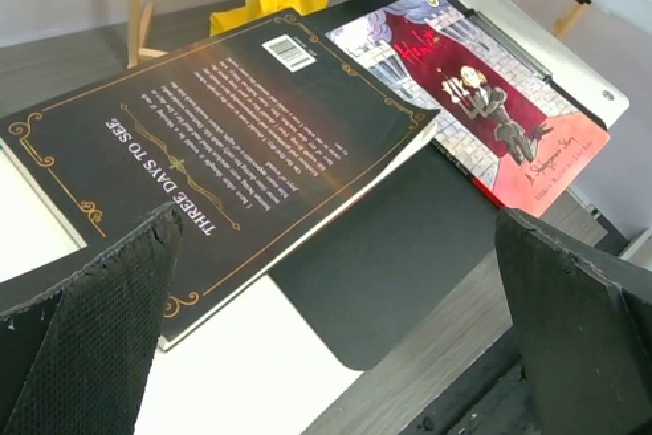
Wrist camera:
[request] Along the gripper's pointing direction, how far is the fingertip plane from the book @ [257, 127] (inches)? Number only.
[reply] 4.6
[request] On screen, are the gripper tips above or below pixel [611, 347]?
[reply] above
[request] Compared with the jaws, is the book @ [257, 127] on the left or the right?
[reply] left
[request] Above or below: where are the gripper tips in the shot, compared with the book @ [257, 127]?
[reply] below
